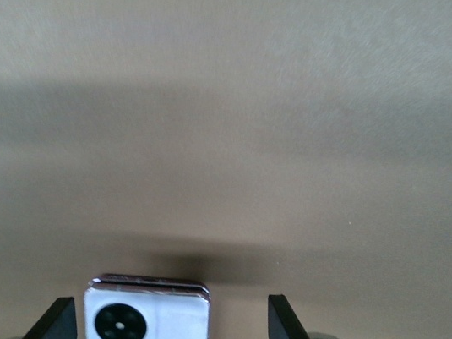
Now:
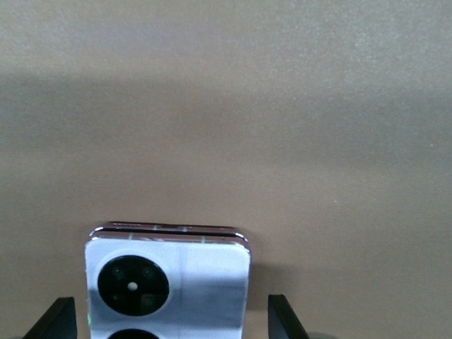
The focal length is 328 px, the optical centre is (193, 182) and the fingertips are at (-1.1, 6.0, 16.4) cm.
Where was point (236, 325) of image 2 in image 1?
out of view
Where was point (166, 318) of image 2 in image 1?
out of view
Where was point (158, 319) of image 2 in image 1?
out of view
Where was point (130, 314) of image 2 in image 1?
out of view
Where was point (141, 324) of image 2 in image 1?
out of view
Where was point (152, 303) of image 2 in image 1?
[134, 338]
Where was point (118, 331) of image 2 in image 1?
out of view
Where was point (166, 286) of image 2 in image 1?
[144, 326]
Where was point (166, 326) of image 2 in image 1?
out of view
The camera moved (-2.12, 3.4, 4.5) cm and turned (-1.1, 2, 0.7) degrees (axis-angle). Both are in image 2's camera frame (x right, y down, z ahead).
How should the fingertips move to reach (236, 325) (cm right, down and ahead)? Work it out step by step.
In image 1: out of view, so can't triangulate
Estimated depth ≈ 14.6 cm
Right of the camera = (x − centre x) × depth / focal length = (236 − 193) × 14.6 / 328 = 1.9 cm
Down from the camera = (y − centre y) × depth / focal length = (325 − 182) × 14.6 / 328 = 6.4 cm
Offset = (right, down, depth) − fingertips = (1.9, 6.4, 14.6) − (-1.1, 6.0, 16.4) = (3.0, 0.4, -1.8) cm
Between the fingers? maybe
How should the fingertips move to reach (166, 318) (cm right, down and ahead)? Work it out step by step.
In image 1: out of view, so can't triangulate
Estimated depth ≈ 14.6 cm
Right of the camera = (x − centre x) × depth / focal length = (166 − 193) × 14.6 / 328 = -1.2 cm
Down from the camera = (y − centre y) × depth / focal length = (318 − 182) × 14.6 / 328 = 6.1 cm
Offset = (right, down, depth) − fingertips = (-1.2, 6.1, 14.6) − (-1.1, 6.0, 16.4) = (-0.1, 0.1, -1.8) cm
Between the fingers? yes
